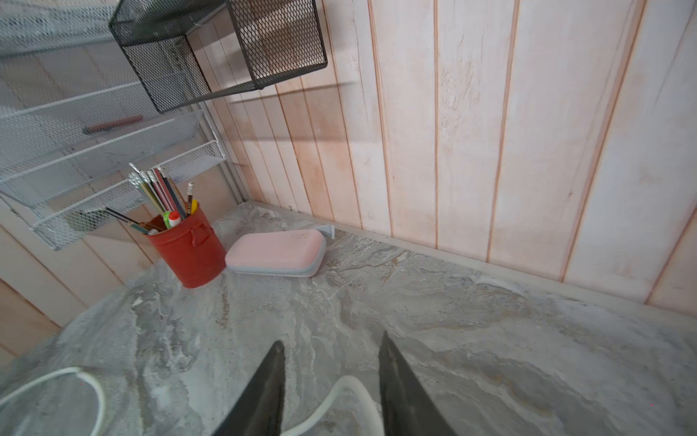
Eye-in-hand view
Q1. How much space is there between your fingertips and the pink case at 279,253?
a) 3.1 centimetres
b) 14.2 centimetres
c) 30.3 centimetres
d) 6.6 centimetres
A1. c) 30.3 centimetres

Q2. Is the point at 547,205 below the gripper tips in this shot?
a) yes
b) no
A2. b) no

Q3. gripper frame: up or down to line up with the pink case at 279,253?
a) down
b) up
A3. a) down

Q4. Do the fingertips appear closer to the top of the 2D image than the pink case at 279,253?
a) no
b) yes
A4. a) no

